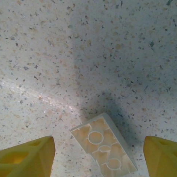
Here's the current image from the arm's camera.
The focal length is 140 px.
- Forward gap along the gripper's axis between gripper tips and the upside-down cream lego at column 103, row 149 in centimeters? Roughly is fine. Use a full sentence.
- Ignoring sideways offset, the upside-down cream lego at column 103, row 149 is ahead of the fingertips along the gripper's axis by 2 cm.
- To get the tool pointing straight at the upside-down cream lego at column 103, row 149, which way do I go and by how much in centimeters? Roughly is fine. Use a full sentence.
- The lateral and vertical move bringing the gripper in line with the upside-down cream lego at column 103, row 149 is 0 cm right and 3 cm down.
